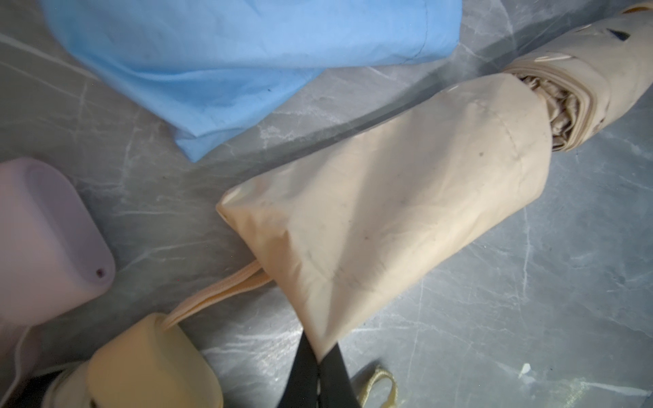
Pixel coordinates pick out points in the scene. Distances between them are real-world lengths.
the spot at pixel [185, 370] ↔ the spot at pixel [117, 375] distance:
2.2 cm
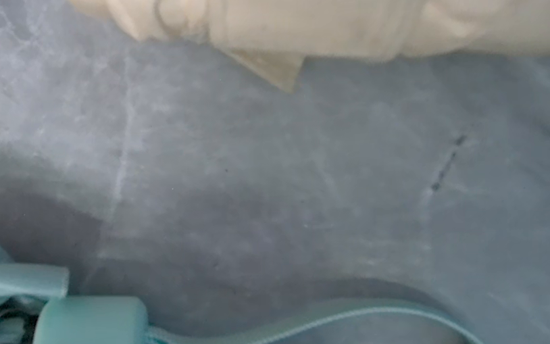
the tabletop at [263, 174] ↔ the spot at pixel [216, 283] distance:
2.8 cm
